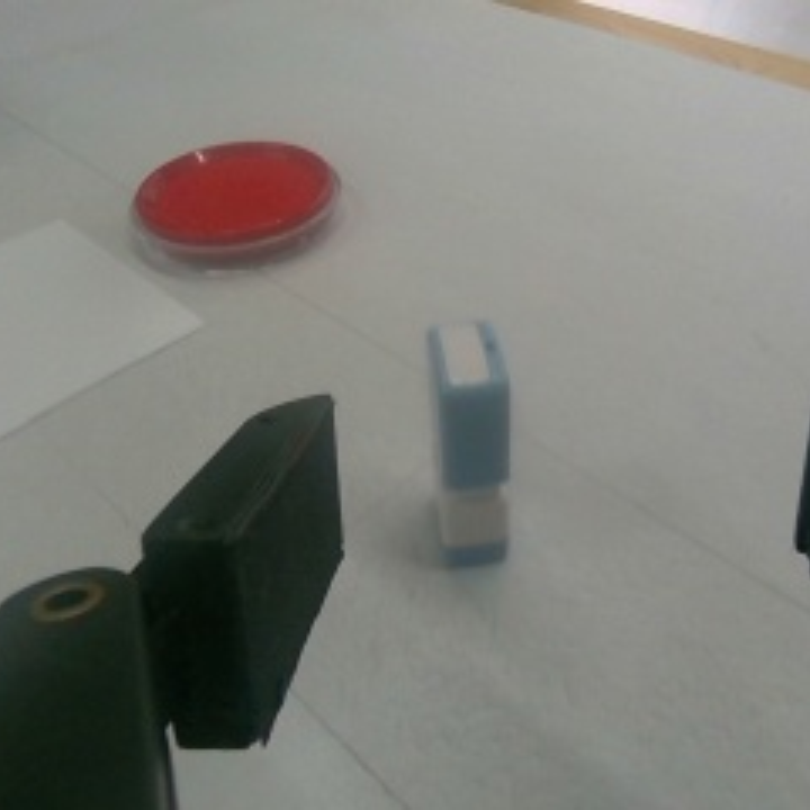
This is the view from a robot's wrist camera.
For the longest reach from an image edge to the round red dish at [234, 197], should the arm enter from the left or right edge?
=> right
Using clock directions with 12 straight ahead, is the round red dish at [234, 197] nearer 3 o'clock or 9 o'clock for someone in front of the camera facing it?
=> 3 o'clock
